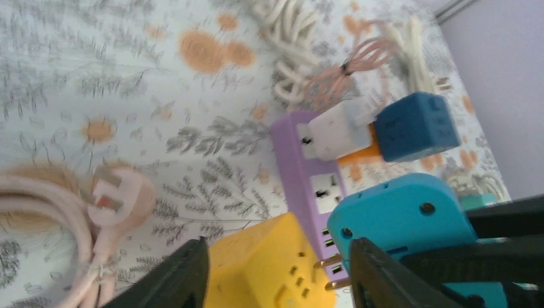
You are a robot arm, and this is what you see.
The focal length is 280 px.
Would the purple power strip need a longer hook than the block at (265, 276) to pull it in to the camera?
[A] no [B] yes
[B]

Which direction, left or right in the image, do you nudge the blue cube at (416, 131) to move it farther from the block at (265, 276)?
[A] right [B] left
[A]

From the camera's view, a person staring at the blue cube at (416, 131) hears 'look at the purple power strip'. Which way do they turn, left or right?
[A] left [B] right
[A]

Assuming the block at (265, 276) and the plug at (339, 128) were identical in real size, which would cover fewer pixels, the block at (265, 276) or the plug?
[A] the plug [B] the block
[A]

